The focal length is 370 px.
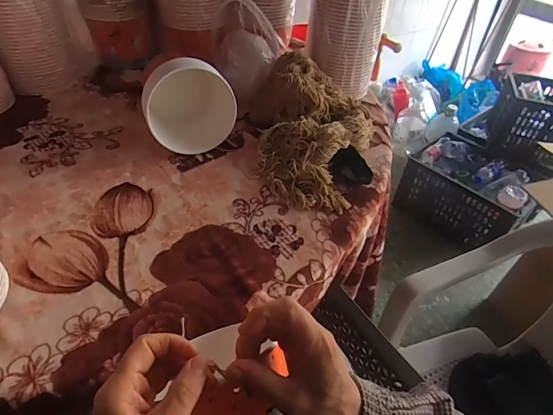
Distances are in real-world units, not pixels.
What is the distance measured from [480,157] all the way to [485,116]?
1.369 ft

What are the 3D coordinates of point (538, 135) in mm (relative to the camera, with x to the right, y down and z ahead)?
(1059, -292, 1476)

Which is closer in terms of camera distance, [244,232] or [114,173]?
[244,232]

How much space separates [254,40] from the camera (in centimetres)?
76.3

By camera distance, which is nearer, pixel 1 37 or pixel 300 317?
pixel 300 317

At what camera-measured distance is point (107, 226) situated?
1.863ft

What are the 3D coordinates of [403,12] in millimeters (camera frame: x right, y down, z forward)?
(836, -1280, 2402)

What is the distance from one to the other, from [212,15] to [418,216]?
1.260 m

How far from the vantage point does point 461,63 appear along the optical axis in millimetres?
2500

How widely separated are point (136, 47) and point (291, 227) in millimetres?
711

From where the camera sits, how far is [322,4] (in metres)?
0.784

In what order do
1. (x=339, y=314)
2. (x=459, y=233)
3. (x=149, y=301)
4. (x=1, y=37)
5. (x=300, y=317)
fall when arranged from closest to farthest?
(x=300, y=317) < (x=149, y=301) < (x=339, y=314) < (x=1, y=37) < (x=459, y=233)

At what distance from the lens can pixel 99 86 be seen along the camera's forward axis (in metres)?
0.903

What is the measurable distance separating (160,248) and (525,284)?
4.150ft

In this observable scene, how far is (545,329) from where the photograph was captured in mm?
793

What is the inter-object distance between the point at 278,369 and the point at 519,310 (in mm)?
1344

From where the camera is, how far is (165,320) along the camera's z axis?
0.456 meters

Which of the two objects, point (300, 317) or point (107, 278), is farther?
point (107, 278)

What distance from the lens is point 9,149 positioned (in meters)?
0.703

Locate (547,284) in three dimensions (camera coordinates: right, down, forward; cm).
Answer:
(86.9, 24.6, 117.2)

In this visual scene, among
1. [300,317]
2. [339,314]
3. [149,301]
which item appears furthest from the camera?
[339,314]

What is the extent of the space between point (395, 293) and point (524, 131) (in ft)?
3.903

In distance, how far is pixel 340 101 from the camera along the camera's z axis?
793mm
